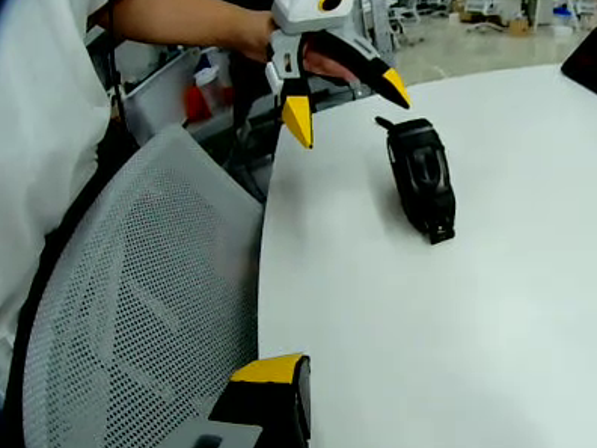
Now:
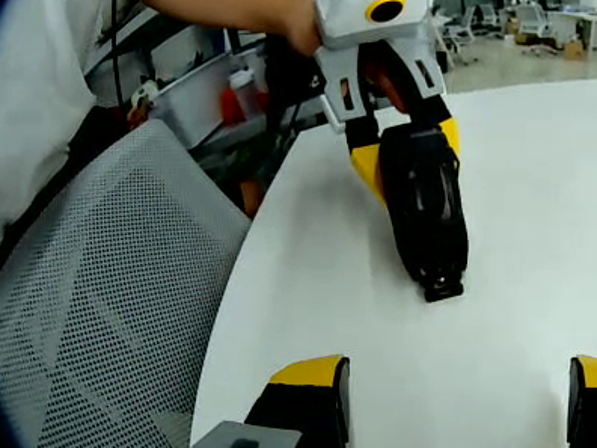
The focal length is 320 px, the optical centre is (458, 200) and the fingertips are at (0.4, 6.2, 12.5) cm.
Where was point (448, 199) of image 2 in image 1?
[442, 174]
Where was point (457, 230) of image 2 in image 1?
[451, 192]
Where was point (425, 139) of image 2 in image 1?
[425, 134]
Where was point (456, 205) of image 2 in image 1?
[446, 178]
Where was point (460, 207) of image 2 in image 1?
[448, 179]
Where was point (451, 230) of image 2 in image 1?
[447, 192]
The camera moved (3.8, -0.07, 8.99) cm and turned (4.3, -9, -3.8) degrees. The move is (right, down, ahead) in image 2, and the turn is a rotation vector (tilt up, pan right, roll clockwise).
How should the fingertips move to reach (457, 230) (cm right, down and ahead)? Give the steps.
Same point in image 1: (451, 192)
Lens distortion: small
With the camera's turn undone = (451, 192) rotated by (-4.3, 9, 3.8) degrees = (501, 217)
Disparity in x = 501 - 457 = 44 px
Pixels from centre = 501 - 458 = 43 px
Depth = (focal length · move right - pixels from centre · move ahead) / disparity = (320 · 3.8 - 43 · 8.99) / 44 = (1216 - 386.57) / 44 = 829.43 / 44 = 18.9 cm
Right of the camera = (x - centre x) · depth / focal length = (457 - 458) · 18.9 / 320 = -0.1 cm
Down from the camera = (y - centre y) · depth / focal length = (230 - 200) · 18.9 / 320 = 1.8 cm
From the fingertips = (right, down, depth) - fingertips = (-0.1, 1.8, 18.9) - (0.4, 6.2, 12.5) = (-0.5, -4.4, 6.4) cm
Would the fingertips close on that exact spot? no
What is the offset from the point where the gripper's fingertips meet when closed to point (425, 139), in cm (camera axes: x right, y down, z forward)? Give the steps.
Same point in image 1: (425, 134)
Lens distortion: small
With the camera's turn undone = (425, 134) rotated by (-4.3, 9, 3.8) degrees = (479, 159)
Disparity in x = 479 - 425 = 54 px
Pixels from centre = 479 - 458 = 21 px
Depth = (focal length · move right - pixels from centre · move ahead) / disparity = (320 · 3.8 - 21 · 8.99) / 54 = (1216 - 188.79) / 54 = 1027.21 / 54 = 19.0 cm
Right of the camera = (x - centre x) · depth / focal length = (425 - 458) · 19.0 / 320 = -2.0 cm
Down from the camera = (y - centre y) · depth / focal length = (139 - 200) · 19.0 / 320 = -3.6 cm
From the fingertips = (right, down, depth) - fingertips = (-2.0, -3.6, 19.0) - (0.4, 6.2, 12.5) = (-2.4, -9.8, 6.5) cm
Would the fingertips close on that exact spot? no
